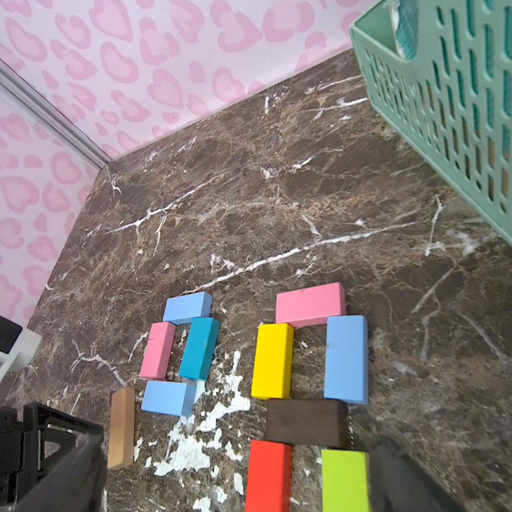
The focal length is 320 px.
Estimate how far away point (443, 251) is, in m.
0.254
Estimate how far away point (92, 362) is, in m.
0.458
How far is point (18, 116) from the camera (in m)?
0.691
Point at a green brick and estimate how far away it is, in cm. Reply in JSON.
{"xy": [344, 501], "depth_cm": 20.9}
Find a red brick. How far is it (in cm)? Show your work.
Position in the image: (268, 491)
Edges: (246, 492), (289, 496)
Size in the image = sqrt((289 - 246)^2 + (496 - 492)^2) = 43 px
Real size ≈ 3.2 cm
Distance from the camera = focal length * real size / size in the image = 320 * 3.2 / 43 = 23.8 cm
